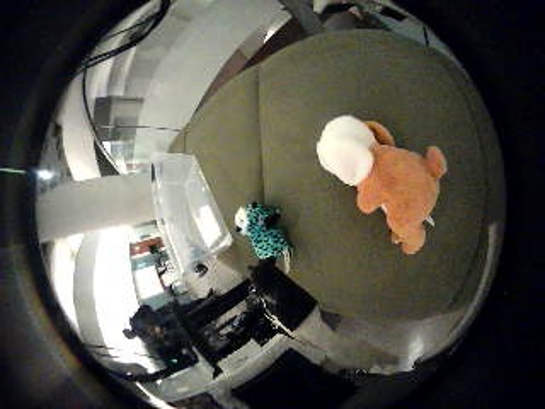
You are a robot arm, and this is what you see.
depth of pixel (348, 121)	117 millimetres
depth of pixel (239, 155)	342 millimetres
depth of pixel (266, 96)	264 millimetres
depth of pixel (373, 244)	177 millimetres
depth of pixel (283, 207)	280 millimetres
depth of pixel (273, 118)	263 millimetres
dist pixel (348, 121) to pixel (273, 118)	196 millimetres
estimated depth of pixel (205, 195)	405 millimetres
